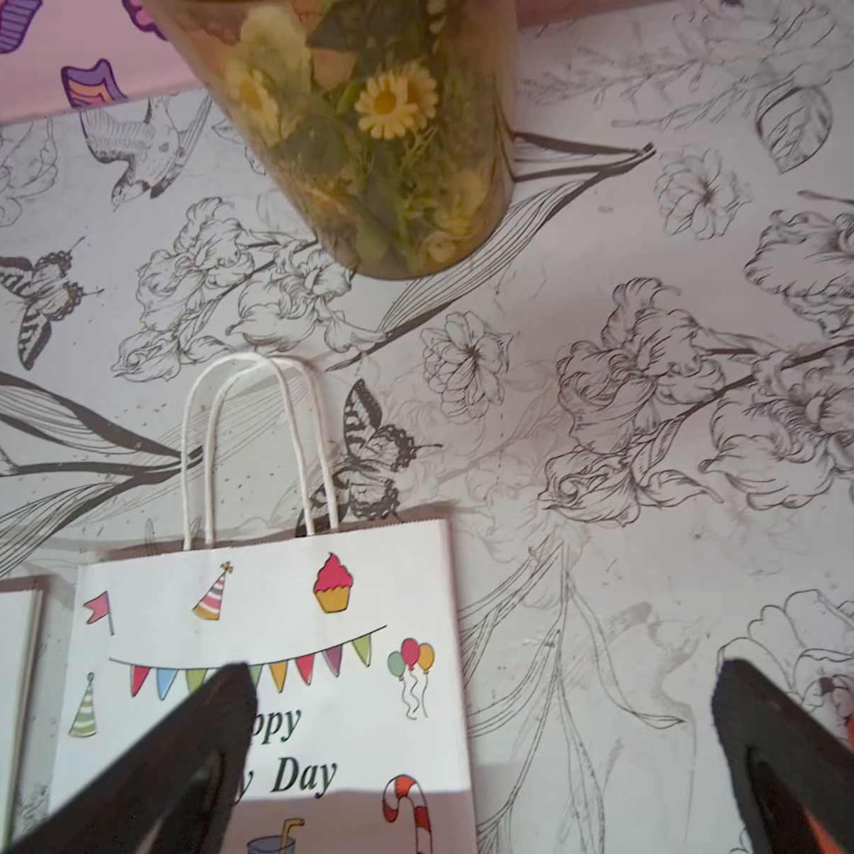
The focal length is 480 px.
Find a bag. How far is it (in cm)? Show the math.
Position in the image: (334, 609)
Endpoints: (80, 603), (454, 603)
Size in the image = 454 - 80 = 374 px
Physical size ≈ 20.9 cm
Distance = focal length · physical size / size in the image = 480 · 20.9 / 374 = 26.8 cm
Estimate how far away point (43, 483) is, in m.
0.292
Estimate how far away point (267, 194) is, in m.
0.338
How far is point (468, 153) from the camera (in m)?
0.240
